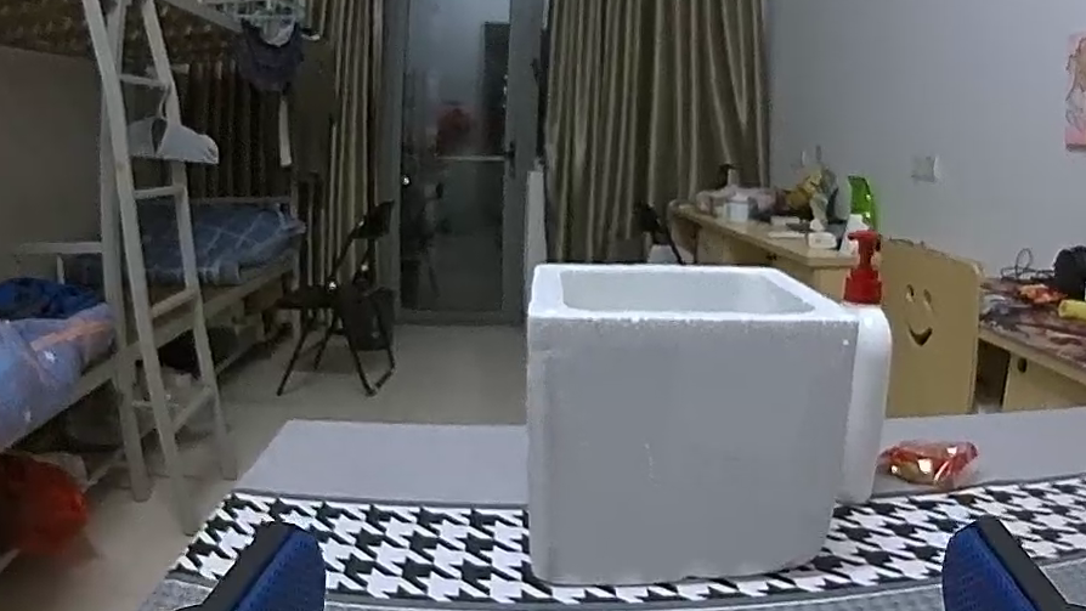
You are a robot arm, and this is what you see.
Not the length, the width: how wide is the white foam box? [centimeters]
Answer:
Probably around 18 centimetres.
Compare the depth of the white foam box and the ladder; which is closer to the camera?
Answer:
The nearer one is the white foam box.
